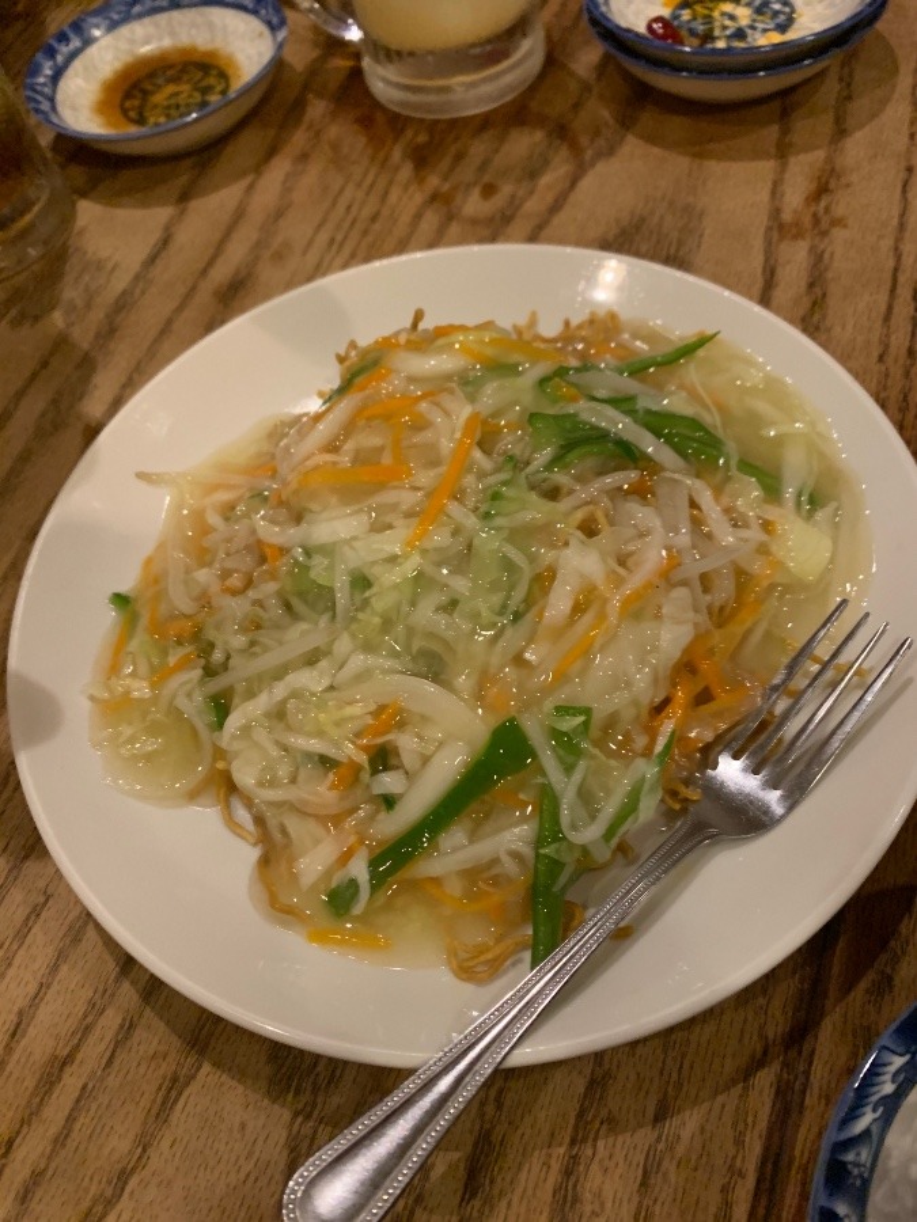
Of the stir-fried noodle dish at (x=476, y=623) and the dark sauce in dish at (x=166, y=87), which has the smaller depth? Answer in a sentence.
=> When the stir-fried noodle dish at (x=476, y=623) and the dark sauce in dish at (x=166, y=87) are compared by distance to the camera, the closer is the stir-fried noodle dish.
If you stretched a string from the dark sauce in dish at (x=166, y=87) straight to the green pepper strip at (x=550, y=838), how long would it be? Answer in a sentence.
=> In the real scene, the dark sauce in dish at (x=166, y=87) and the green pepper strip at (x=550, y=838) are separated by 36.4 cm, point to point.
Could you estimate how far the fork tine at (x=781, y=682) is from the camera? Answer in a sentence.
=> The camera is separated from the fork tine at (x=781, y=682) by 32.5 cm.
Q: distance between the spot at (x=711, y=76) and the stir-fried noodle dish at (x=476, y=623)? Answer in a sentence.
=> The real-world distance between the spot at (x=711, y=76) and the stir-fried noodle dish at (x=476, y=623) is approximately 24.4 cm.
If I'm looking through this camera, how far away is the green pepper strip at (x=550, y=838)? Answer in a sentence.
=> From the lens, the green pepper strip at (x=550, y=838) is about 31.2 cm away.
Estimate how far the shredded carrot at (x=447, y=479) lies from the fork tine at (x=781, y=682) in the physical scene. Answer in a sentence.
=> A string stretched from the fork tine at (x=781, y=682) to the shredded carrot at (x=447, y=479) would measure 10.2 cm.
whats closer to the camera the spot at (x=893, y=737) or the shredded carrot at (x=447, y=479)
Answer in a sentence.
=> Checking the spot at (x=893, y=737) against the shredded carrot at (x=447, y=479), the one with less depth is the spot at (x=893, y=737).
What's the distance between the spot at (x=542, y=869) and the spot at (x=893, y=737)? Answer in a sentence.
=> The spot at (x=893, y=737) lies at a distance from the spot at (x=542, y=869) of about 8.7 cm.
